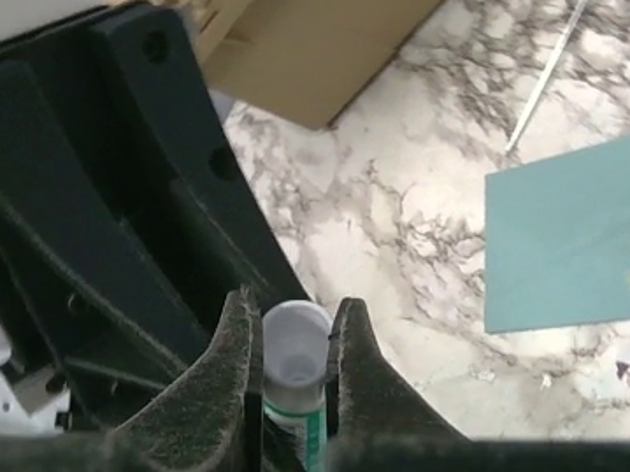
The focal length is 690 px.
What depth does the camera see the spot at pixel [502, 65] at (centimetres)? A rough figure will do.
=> about 49 centimetres
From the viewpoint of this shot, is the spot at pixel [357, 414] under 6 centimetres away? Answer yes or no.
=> no
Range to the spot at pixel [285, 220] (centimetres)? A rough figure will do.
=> about 64 centimetres
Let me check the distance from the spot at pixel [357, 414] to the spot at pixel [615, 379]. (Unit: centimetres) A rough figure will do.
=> about 34 centimetres
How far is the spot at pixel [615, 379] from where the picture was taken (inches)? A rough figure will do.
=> about 15 inches
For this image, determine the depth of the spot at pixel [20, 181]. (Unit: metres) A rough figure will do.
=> about 0.15 metres
